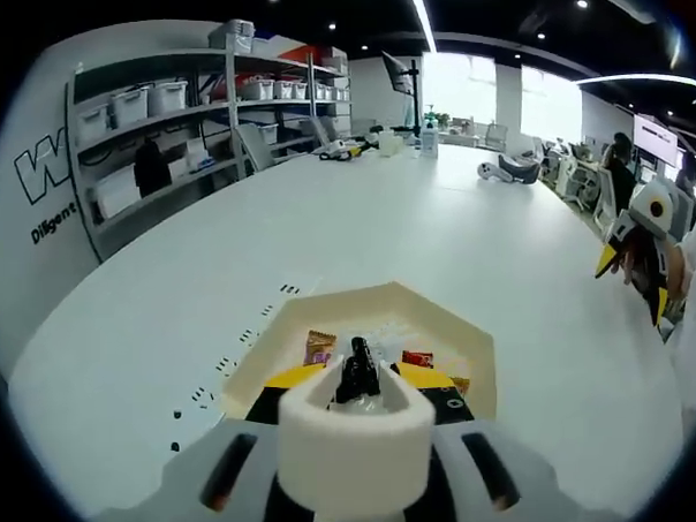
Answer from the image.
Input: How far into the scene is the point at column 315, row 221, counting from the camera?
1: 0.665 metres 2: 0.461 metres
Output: 2
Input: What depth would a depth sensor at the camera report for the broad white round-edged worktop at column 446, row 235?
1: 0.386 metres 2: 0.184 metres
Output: 1
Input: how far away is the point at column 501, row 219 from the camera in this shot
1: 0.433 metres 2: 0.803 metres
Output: 1
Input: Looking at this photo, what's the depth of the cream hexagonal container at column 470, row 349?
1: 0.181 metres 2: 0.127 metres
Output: 1
